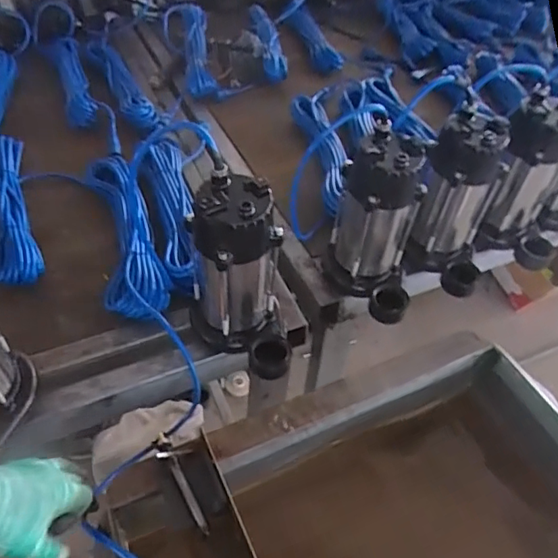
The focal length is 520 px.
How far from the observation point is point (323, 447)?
2.320 ft

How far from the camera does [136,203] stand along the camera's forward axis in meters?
0.816

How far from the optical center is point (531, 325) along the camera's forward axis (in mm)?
1710

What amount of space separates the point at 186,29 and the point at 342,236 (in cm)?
78.0

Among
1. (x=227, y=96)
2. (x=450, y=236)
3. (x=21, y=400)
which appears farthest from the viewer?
(x=227, y=96)

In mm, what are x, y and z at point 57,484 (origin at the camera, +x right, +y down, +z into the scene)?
(-217, 201, 511)

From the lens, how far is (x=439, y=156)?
712 mm

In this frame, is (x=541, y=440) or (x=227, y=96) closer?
(x=541, y=440)

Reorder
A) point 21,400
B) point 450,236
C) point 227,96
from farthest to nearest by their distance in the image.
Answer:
1. point 227,96
2. point 450,236
3. point 21,400

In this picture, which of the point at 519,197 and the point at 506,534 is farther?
the point at 519,197

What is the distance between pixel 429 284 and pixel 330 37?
0.851m

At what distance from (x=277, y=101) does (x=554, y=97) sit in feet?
2.142

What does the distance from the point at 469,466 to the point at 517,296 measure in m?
1.120

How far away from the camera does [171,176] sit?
36.71 inches

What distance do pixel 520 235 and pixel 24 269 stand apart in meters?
0.767

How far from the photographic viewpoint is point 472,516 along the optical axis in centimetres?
71.8

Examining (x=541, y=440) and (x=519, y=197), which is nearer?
(x=541, y=440)

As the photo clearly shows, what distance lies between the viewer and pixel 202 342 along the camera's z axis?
2.305 feet

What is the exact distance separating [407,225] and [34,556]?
57.2 centimetres

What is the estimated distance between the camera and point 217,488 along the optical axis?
560 millimetres

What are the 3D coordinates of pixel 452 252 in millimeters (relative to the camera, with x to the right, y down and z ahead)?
(268, -40, 808)

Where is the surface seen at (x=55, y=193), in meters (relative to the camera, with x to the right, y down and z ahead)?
(-0.411, -0.157, 0.961)

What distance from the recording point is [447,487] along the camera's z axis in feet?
2.424
